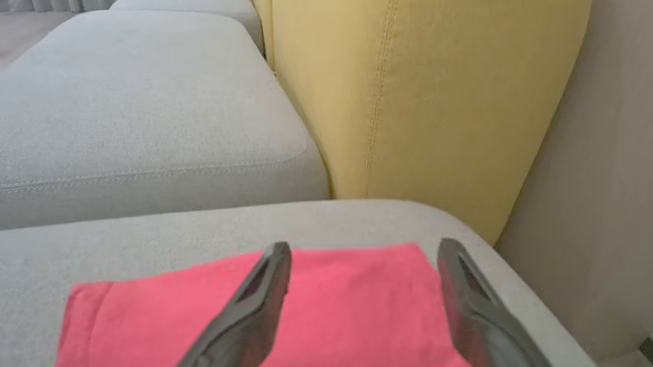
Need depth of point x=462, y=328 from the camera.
7.8 centimetres.
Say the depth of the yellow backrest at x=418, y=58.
42.7 centimetres.
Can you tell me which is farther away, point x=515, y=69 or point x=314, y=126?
Point x=314, y=126.
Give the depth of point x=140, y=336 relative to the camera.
17.7 centimetres.
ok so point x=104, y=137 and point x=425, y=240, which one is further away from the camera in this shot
Point x=104, y=137.
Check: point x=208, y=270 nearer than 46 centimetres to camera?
Yes.
